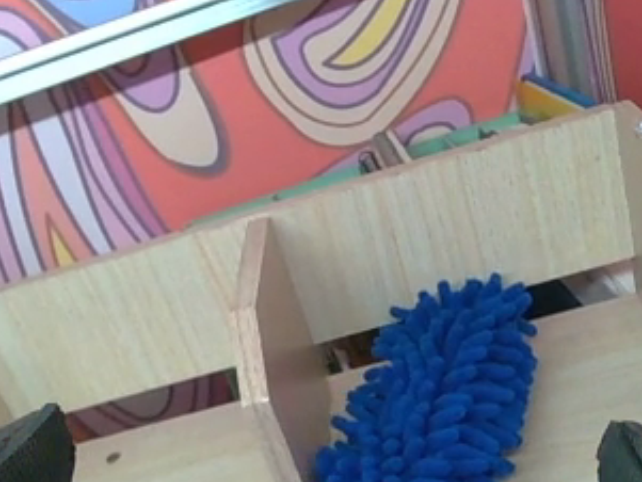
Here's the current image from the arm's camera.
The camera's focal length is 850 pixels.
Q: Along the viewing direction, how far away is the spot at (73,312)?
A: Roughly 46.3 centimeters from the viewpoint.
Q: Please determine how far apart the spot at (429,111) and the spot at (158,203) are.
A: Roughly 25.3 centimeters.
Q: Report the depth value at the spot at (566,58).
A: Its depth is about 70.7 centimeters.
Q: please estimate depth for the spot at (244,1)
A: Somewhere near 67.1 centimeters.
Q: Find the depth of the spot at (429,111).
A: It's about 75.9 centimeters away.
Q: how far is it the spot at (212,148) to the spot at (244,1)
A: It's about 13.3 centimeters.
